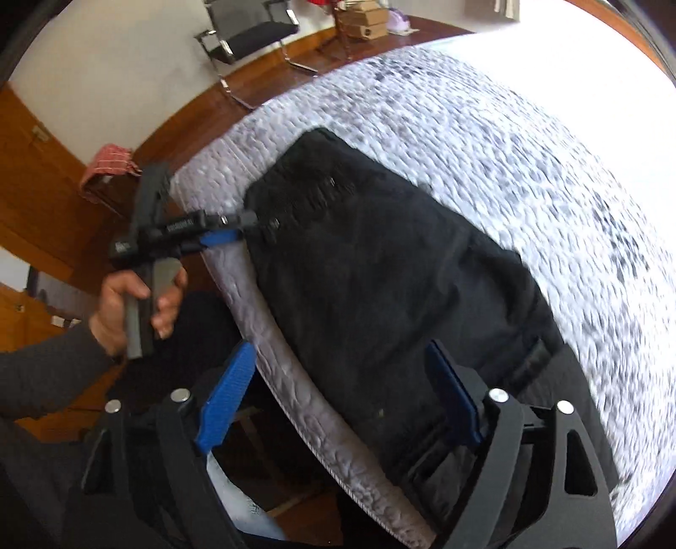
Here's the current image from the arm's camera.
Query: Farther one, pixel <395, 365> or pixel <414, 89>?
Result: pixel <414, 89>
Query: I need to know: is pixel <547, 381> over 160 millimeters from the camera?
Result: Yes.
Query: Range to pixel <423, 349> in millimeters? Number only.
Result: 254
Query: the depth at pixel <210, 314> in millimeters? Number only.
Result: 356
Query: depth of pixel <557, 335>
Give it in millimeters. Number only.
Result: 206
Query: Could you estimate how far pixel <205, 140> is from the camera in millimeters? Number only.
Result: 1377
